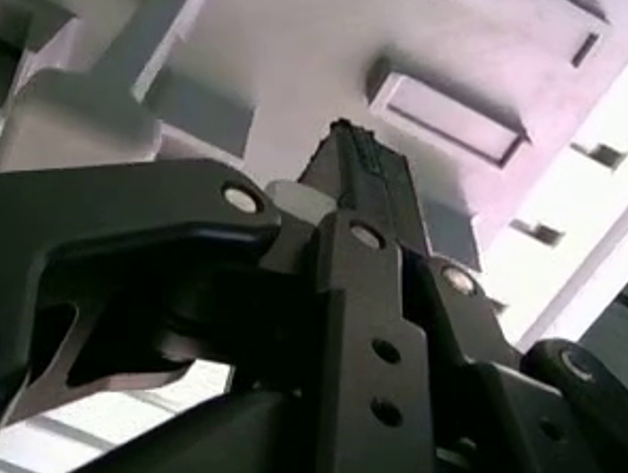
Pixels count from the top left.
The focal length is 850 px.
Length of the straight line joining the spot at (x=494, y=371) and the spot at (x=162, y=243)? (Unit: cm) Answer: About 4.3 cm.
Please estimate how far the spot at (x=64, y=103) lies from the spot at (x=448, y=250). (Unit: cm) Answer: About 16.7 cm.
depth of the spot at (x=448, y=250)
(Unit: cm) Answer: About 29.6 cm.
